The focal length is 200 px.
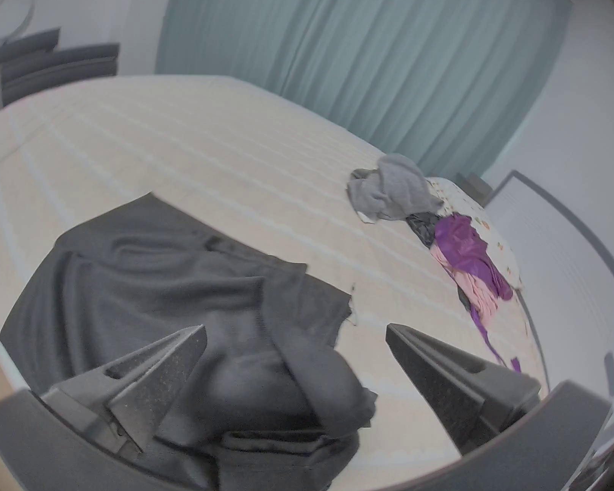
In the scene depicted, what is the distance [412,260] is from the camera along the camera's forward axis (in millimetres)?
370

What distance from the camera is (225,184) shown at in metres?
0.274

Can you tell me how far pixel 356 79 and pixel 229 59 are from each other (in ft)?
3.512

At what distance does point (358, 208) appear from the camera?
37.8 centimetres

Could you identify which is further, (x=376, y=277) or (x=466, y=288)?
(x=466, y=288)

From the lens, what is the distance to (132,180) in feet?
0.650

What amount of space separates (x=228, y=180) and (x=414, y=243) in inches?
16.06

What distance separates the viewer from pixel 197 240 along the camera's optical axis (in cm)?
18.2

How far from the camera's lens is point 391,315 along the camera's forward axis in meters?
0.249

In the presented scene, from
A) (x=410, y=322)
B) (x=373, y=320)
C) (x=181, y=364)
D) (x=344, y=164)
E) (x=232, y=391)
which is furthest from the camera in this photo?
(x=344, y=164)

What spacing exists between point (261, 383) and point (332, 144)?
72.3 cm

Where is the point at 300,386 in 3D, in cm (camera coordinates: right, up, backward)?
(-0.4, -11.5, -14.1)

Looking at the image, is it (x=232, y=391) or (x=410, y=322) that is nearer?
(x=232, y=391)

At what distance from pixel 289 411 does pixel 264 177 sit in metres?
0.329

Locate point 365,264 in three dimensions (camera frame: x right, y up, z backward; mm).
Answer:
(89, -30, -293)

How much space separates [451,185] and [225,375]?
1.262 m

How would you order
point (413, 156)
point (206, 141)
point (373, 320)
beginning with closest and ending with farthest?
point (373, 320) < point (206, 141) < point (413, 156)

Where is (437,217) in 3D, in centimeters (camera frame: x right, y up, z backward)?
(35.7, 7.4, -47.9)

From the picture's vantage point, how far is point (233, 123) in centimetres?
44.2

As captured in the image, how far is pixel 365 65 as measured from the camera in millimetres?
999

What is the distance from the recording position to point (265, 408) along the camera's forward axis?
0.396ft

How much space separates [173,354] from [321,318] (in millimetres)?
152

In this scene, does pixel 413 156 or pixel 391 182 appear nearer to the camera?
pixel 391 182
